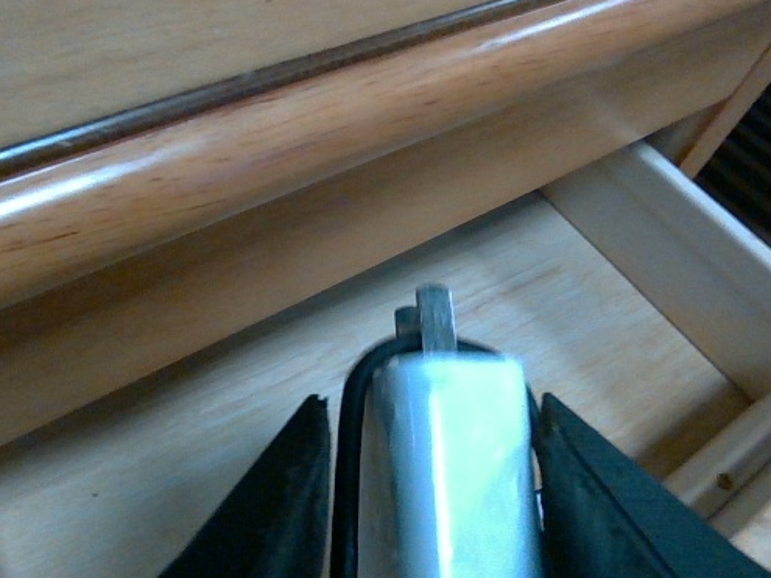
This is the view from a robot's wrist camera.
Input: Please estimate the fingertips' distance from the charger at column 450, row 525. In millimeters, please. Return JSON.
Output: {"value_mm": 23}
